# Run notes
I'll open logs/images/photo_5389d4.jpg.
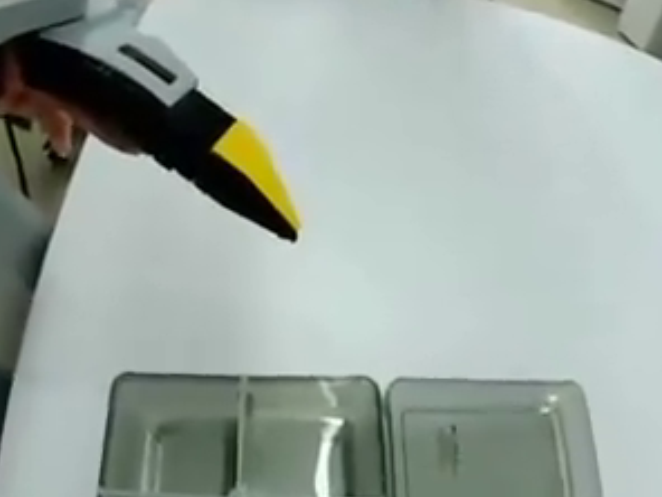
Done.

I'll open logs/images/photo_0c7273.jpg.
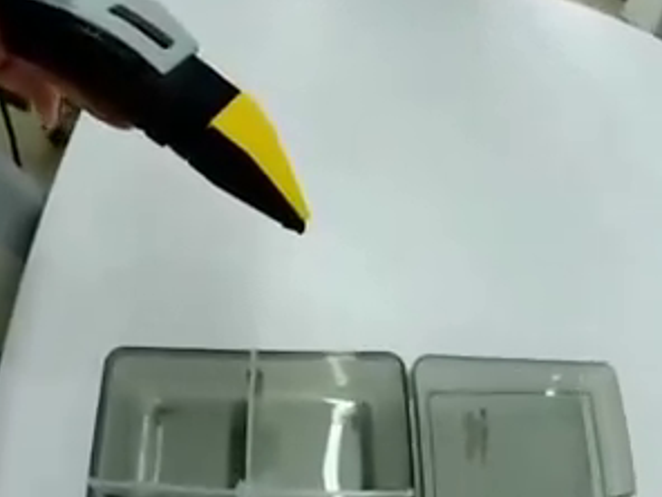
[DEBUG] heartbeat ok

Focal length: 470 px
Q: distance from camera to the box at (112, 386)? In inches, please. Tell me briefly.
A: I'd estimate 6.2 in.
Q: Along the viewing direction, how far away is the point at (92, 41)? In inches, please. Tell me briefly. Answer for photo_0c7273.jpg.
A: Estimated at 5.0 in.
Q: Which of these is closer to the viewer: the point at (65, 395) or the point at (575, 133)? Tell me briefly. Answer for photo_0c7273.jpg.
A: The point at (65, 395) is closer to the camera.
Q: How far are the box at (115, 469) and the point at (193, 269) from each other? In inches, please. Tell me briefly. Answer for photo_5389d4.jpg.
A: approx 5.4 in
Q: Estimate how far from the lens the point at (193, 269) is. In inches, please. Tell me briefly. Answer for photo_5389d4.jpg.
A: Maybe 10.9 in.
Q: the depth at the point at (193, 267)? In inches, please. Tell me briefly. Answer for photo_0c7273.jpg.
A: The point at (193, 267) sits about 9.7 in away.
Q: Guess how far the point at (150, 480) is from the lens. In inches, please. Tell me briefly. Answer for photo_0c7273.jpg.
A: It's roughly 6.9 in from the lens.
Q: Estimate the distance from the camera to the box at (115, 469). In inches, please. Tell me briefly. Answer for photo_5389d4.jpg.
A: That's 6.3 in.
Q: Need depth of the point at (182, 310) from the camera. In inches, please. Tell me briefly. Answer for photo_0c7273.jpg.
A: It's 9.0 in away.
